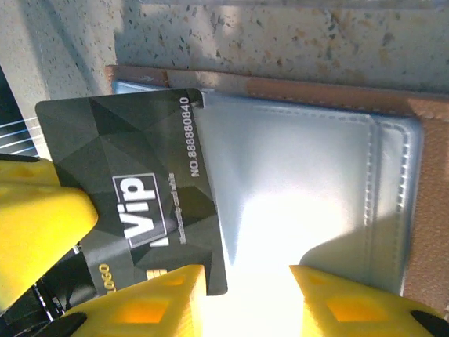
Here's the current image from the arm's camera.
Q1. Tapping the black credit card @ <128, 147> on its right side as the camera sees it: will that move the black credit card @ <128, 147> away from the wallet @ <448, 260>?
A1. yes

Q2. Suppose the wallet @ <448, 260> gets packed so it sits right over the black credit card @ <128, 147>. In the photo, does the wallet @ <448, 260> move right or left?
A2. left

